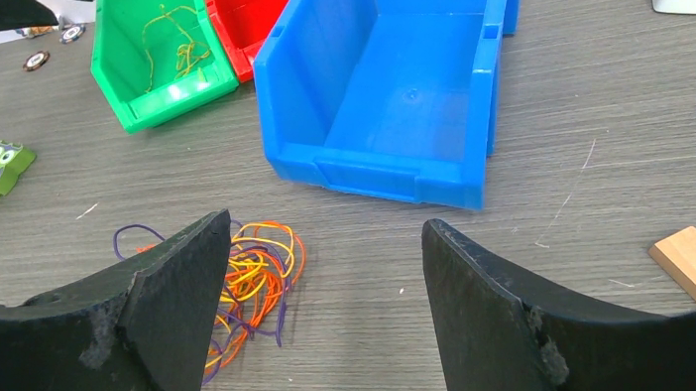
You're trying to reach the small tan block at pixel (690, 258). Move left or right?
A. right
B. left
A
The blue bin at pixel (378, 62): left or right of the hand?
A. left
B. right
B
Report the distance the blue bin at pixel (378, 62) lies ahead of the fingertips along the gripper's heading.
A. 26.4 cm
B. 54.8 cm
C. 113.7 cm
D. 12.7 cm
A
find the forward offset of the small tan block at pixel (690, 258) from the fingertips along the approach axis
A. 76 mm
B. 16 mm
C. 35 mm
C
